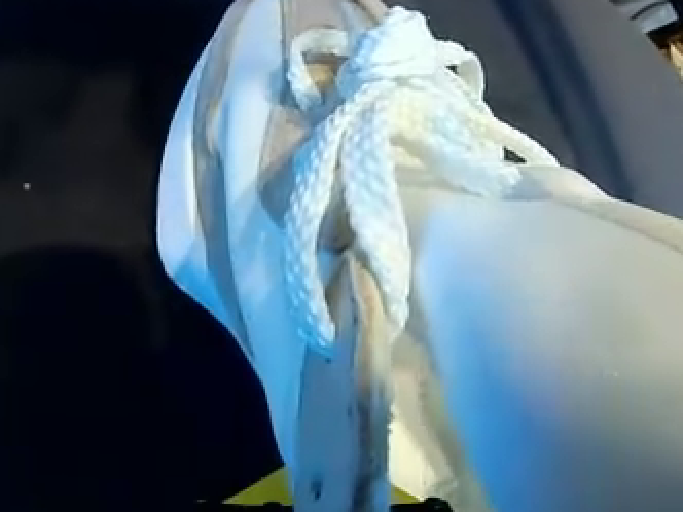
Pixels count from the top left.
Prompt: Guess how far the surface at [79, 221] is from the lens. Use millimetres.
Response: Close to 129 millimetres.

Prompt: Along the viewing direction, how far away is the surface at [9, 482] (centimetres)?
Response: I'd estimate 9.8 centimetres.

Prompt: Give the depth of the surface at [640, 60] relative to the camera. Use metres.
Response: Looks like 0.444 metres.

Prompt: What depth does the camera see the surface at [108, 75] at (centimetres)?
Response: 14.2 centimetres or so.

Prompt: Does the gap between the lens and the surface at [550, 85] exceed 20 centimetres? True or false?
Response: True

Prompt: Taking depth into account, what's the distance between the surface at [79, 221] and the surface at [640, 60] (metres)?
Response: Around 0.641 metres.

